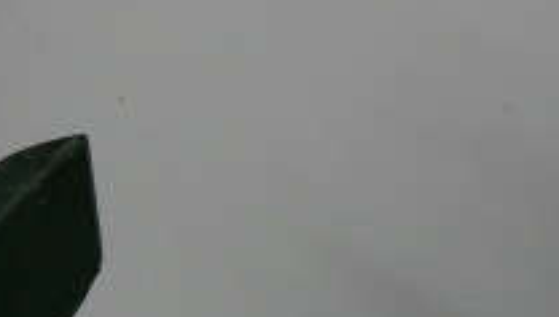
From where the camera is, is point 108,302 the more distant one compared to point 194,76?
[a] Yes
[b] No
[b]
From where the camera is, is point 12,181 the more distant one compared to point 364,36?
[a] Yes
[b] No
[b]
What distance separates point 474,14 from the camera?
[a] 0.156 m
[b] 0.512 m
[c] 0.282 m
[d] 0.086 m
[c]
Determine the distance from point 364,36 to point 194,76.
[a] 0.162 m
[b] 0.085 m
[b]
What's the distance from my viewpoint to point 227,81?
[a] 0.532 m
[b] 0.276 m
[c] 0.143 m
[d] 1.027 m
[b]
What is the distance between the camera and point 151,65?
[a] 0.146 m
[b] 0.292 m
[c] 0.584 m
[d] 1.167 m
[b]
How far is it from point 151,65 over to point 108,302?
[a] 0.126 m
[b] 0.213 m
[a]
